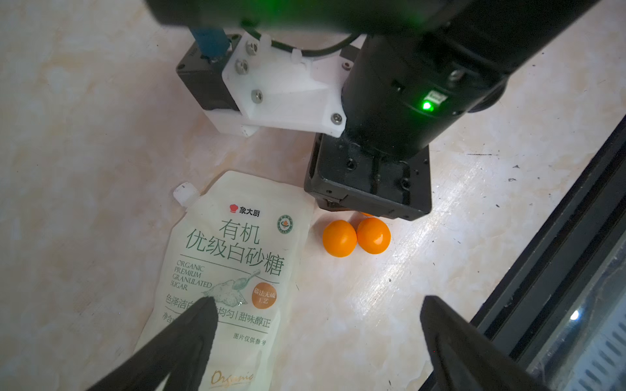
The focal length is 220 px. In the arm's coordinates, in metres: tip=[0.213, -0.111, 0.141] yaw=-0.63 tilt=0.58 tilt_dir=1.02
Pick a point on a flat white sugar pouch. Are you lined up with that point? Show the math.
Flat white sugar pouch: at (230, 270)
Where the gripper would land: (320, 252)
Error right in the picture ≈ -0.093 m
Error up in the picture ≈ -0.016 m
Picture right, in the arm's axes = (cos(yaw), sin(yaw)) = (cos(-0.63), sin(-0.63)) = (0.808, -0.589)
Picture up, in the arm's axes = (-sin(yaw), cos(yaw)) = (0.589, 0.808)
Move = error right × picture right + error up × picture up = -0.093 × (0.808, -0.589) + (-0.016) × (0.589, 0.808) = (-0.085, 0.042) m
New position = tip + move = (0.213, -0.111) + (-0.085, 0.042) = (0.128, -0.069) m
Distance to move = √((-0.085)² + 0.042²) = 0.095 m
Lined up (within 0.02 m)? 0.095 ≥ 0.02, so no
